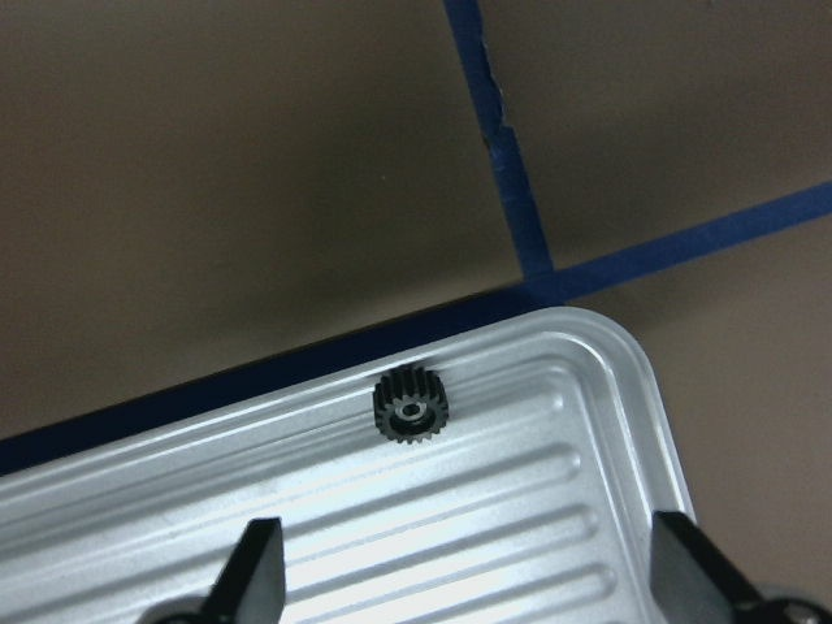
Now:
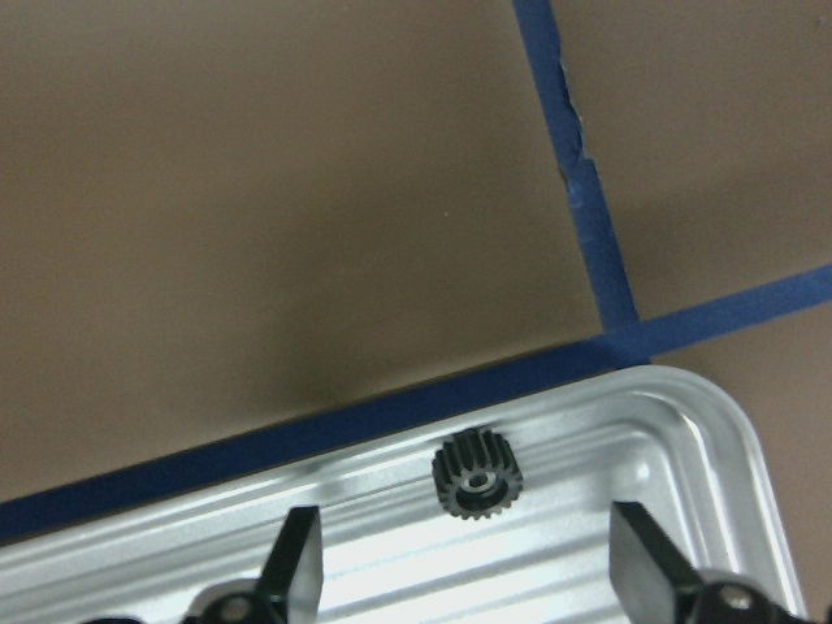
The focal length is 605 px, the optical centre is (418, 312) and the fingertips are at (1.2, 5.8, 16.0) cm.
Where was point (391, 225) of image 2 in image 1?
[337, 187]
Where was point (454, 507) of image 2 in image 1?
[389, 432]
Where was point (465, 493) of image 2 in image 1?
[399, 420]
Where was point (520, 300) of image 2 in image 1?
[450, 254]
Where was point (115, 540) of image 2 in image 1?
[96, 471]
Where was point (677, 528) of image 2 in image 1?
[591, 451]
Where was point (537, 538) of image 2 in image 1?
[467, 460]
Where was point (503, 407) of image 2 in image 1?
[433, 346]
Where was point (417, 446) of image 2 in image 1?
[360, 382]
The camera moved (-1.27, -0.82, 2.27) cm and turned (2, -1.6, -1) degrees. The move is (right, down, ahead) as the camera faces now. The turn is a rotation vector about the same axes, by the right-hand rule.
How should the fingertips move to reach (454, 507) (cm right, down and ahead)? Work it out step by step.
In image 1: (389, 432)
Lens distortion: small
With the camera's turn undone = (389, 432) rotated by (-2, 1.6, 1) degrees = (403, 454)
Shift in y = 454 - 507 = -53 px
Pixels from centre = 454 - 312 = 142 px
Depth = (focal length * move down - pixels from centre * move ahead) / shift = (605 * (-0.82) - 142 * 2.27) / (-53) = (-496.1 - 322.34) / (-53) = -818.44 / (-53) = 15.4 cm
Right of the camera = (x - centre x) * depth / focal length = (454 - 418) * 15.4 / 605 = 0.9 cm
Down from the camera = (y - centre y) * depth / focal length = (507 - 312) * 15.4 / 605 = 5.0 cm
From the fingertips = (right, down, depth) - fingertips = (0.9, 5.0, 15.4) - (1.2, 5.8, 16.0) = (-0.3, -0.8, -0.6) cm
Is that point where the fingertips would close? yes
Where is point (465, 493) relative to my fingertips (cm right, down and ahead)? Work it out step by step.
In image 1: (399, 420)
Lens distortion: small
With the camera's turn undone = (399, 420) rotated by (-2, 1.6, 1) degrees = (414, 442)
Shift in x = 414 - 465 = -51 px
Pixels from centre = 414 - 418 = -4 px
Depth = (focal length * move right - pixels from centre * move ahead) / shift = (605 * (-1.27) - (-4) * 2.27) / (-51) = (-768.35 - (-9.08)) / (-51) = -759.27 / (-51) = 14.9 cm
Right of the camera = (x - centre x) * depth / focal length = (465 - 418) * 14.9 / 605 = 1.2 cm
Down from the camera = (y - centre y) * depth / focal length = (493 - 312) * 14.9 / 605 = 4.5 cm
From the fingertips = (right, down, depth) - fingertips = (1.2, 4.5, 14.9) - (1.2, 5.8, 16.0) = (0.0, -1.3, -1.1) cm
Is that point where the fingertips would close? maybe
